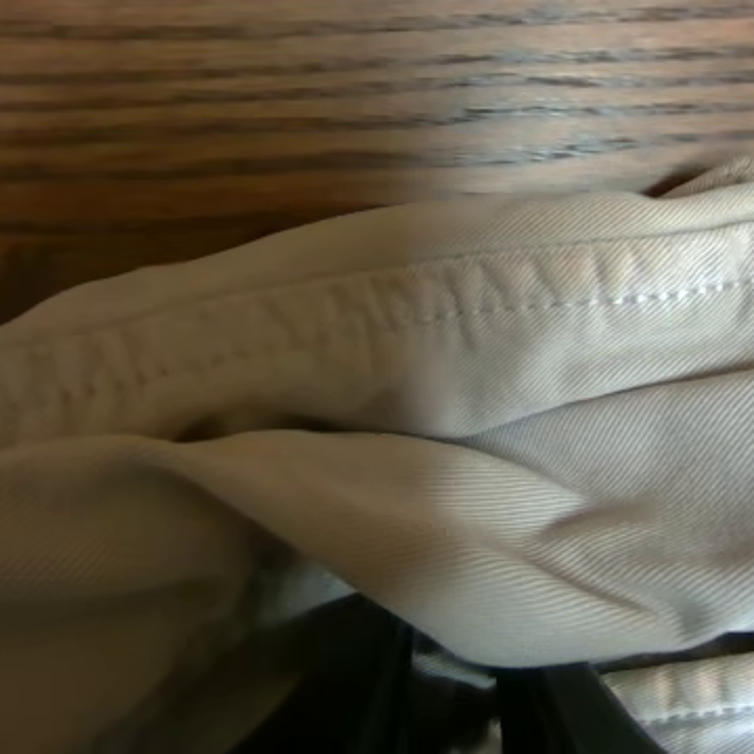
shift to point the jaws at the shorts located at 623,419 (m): right 0.022, then up 0.030
